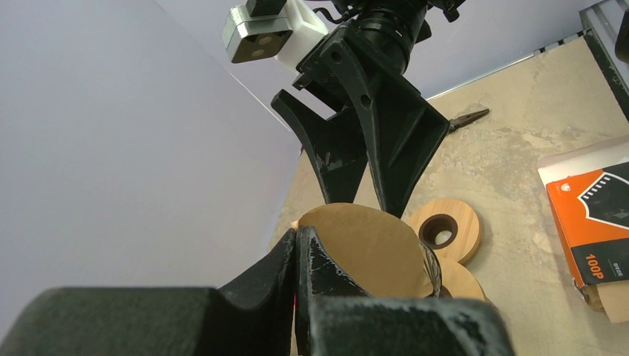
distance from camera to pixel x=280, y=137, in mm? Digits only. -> 975
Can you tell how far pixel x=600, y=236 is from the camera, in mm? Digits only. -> 322
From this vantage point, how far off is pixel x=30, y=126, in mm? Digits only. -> 533
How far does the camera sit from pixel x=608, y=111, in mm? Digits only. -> 450
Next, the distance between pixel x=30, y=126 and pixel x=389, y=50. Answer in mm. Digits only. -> 615
